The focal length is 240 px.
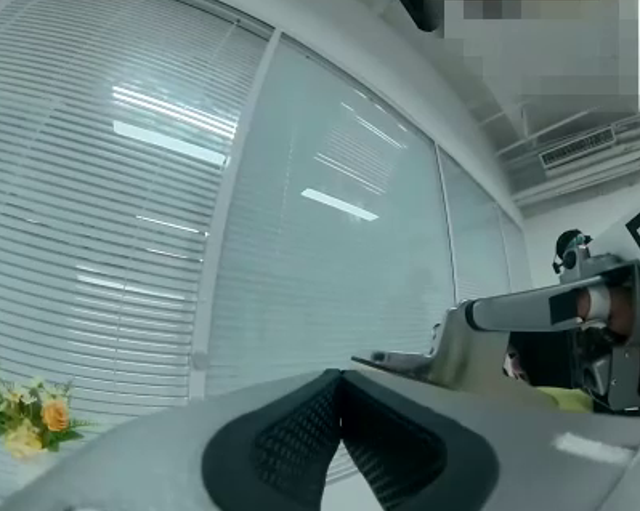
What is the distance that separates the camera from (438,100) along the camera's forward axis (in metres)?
1.64

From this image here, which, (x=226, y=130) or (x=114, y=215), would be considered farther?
(x=226, y=130)

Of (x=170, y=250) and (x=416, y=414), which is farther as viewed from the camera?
(x=170, y=250)

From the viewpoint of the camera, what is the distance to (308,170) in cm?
74.8

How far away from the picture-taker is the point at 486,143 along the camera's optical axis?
2.25m

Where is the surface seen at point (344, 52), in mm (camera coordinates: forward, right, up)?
(1037, 111, 1061)

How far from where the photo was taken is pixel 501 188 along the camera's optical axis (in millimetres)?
2160

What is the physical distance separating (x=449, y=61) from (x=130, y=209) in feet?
8.95

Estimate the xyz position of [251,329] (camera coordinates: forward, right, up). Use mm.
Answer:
(547, -163, -173)

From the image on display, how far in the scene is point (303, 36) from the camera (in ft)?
2.90

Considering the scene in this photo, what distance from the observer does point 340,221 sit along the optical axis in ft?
2.53

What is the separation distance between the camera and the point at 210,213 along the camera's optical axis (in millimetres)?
558

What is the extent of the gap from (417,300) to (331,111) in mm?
828

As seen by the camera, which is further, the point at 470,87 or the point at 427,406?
the point at 470,87

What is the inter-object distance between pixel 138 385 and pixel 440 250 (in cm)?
120.2

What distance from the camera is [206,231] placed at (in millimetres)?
543

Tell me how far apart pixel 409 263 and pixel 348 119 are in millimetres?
648
